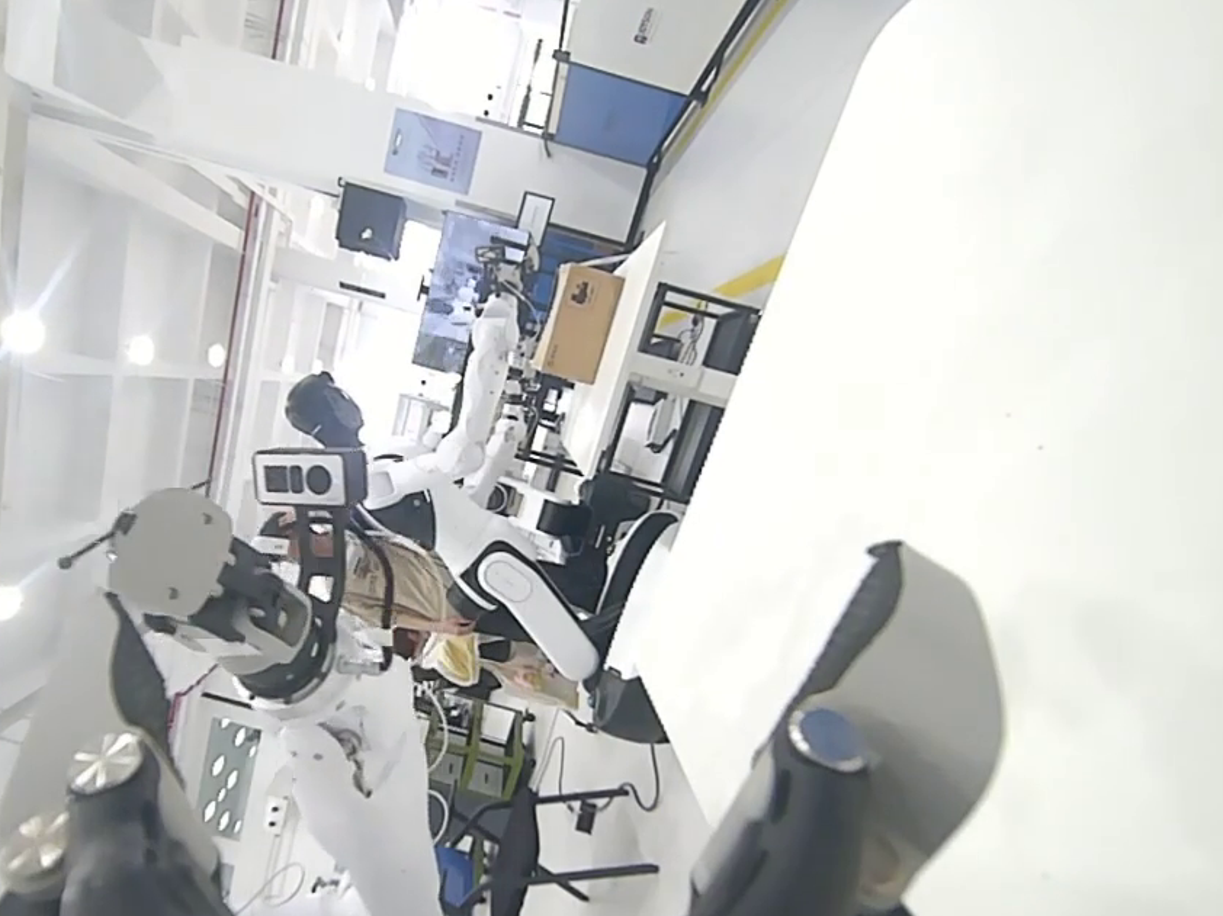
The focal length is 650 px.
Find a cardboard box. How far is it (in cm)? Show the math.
Position in the image: (586, 302)
Edges: (565, 379), (593, 268)
Span in the image = √((593 - 565)² + (379 - 268)²) = 114 px
True span ≈ 30.3 cm
Distance from the camera = focal length · true span / span in the image = 650 · 30.3 / 114 = 172.8 cm
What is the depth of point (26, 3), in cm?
290.9
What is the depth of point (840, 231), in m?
0.461
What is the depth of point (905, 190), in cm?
39.0
